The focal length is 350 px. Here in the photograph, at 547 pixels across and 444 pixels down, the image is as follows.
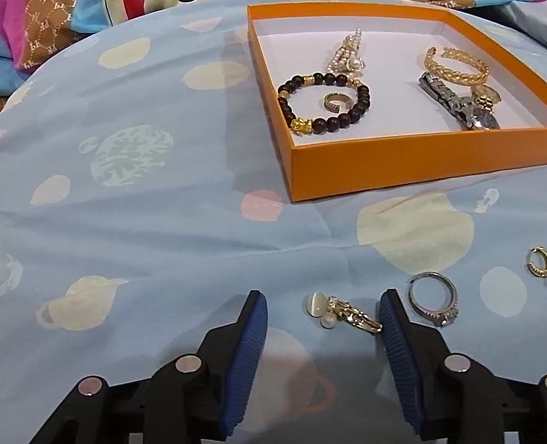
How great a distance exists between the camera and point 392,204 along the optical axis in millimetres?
151

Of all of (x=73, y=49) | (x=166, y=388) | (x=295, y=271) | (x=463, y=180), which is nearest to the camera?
(x=166, y=388)

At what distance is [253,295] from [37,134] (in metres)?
0.209

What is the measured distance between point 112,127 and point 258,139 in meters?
0.100

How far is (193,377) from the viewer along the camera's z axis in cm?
7.4

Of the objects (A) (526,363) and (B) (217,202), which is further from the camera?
(B) (217,202)

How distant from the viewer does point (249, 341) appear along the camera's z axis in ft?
0.317

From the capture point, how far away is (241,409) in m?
0.078

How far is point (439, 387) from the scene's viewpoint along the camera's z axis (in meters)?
0.068

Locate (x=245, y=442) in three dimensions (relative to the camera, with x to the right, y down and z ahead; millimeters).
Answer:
(-12, 72, 96)

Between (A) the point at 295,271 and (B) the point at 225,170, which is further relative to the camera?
(B) the point at 225,170

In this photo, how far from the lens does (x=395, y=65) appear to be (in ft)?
0.786

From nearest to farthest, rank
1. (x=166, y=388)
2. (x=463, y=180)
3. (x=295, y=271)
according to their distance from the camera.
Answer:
(x=166, y=388) → (x=295, y=271) → (x=463, y=180)

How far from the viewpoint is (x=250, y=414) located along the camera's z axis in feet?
0.336

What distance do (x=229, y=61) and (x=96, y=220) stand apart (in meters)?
0.158

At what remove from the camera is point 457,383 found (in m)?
0.065

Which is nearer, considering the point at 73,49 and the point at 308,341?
the point at 308,341

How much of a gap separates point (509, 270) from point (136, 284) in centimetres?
16.1

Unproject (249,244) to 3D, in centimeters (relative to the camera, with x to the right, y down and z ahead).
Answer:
(-1.0, 0.9, 14.4)

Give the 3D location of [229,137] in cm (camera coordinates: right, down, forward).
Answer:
(-2.6, -4.7, 18.8)

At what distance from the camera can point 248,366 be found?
0.297ft

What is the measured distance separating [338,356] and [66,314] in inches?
4.44

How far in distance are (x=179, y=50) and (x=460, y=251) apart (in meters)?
0.257
